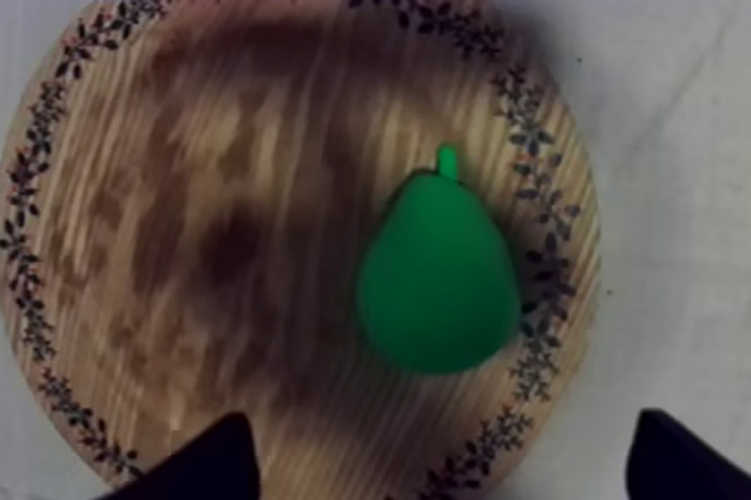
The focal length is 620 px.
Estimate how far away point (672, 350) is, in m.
0.290
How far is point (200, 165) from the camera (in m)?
0.256
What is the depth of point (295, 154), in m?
0.258
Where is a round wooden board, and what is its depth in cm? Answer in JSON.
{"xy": [230, 121], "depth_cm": 25.3}
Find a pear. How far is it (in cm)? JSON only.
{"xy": [436, 279], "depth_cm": 21.9}
